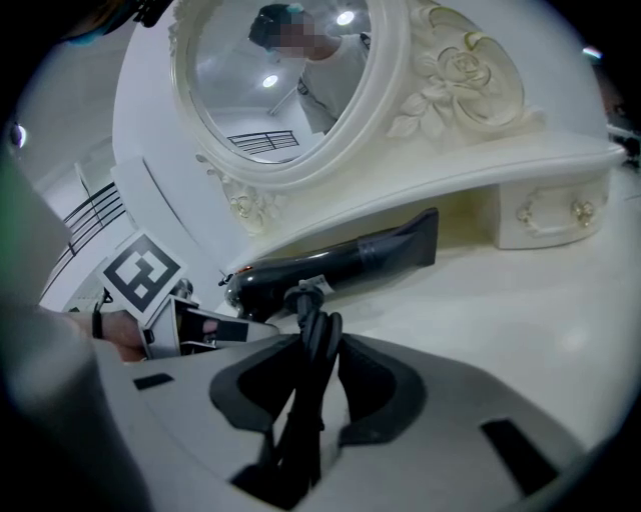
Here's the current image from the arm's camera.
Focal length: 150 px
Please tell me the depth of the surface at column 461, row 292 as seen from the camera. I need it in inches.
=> approximately 4.2 in
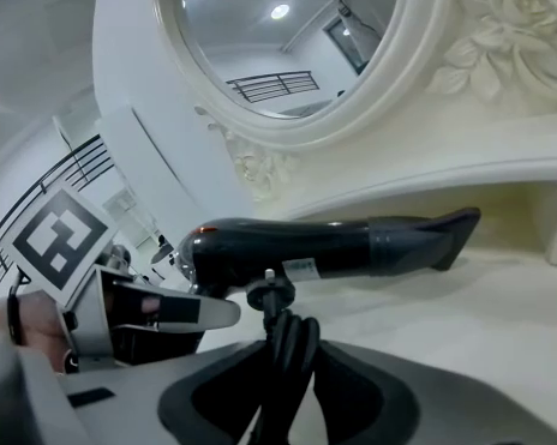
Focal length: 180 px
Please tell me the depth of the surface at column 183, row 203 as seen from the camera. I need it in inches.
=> approximately 40.9 in
